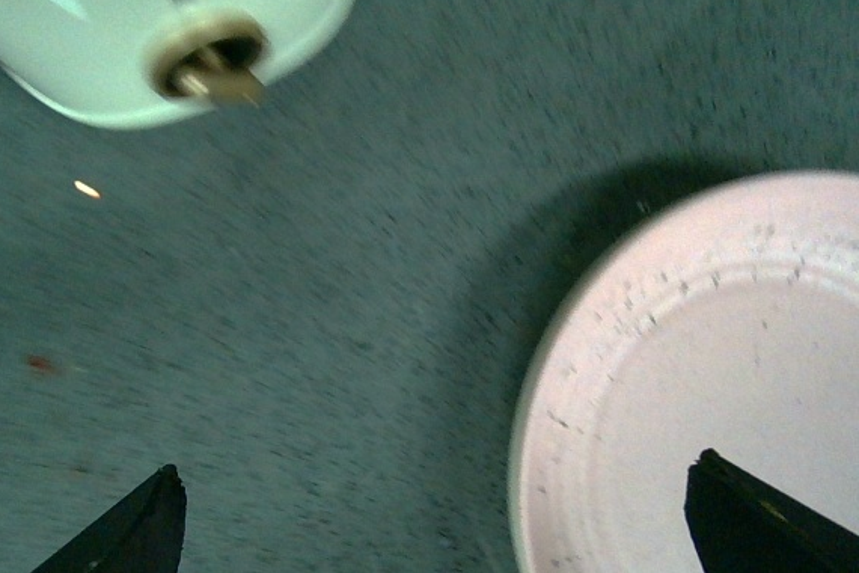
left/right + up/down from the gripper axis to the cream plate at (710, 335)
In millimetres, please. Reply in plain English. To center the cream plate at (710, 335) on the tool axis, the gripper moves 131 millimeters right and 49 millimeters down.
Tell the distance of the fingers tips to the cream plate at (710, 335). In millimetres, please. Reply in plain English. Measured from the fingertips, the cream plate is 199 millimeters away.
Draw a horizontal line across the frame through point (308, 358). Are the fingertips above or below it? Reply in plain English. The fingertips appear below point (308, 358) in the frame.
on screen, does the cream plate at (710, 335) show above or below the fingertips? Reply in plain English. In the image, the cream plate at (710, 335) is above the fingertips.
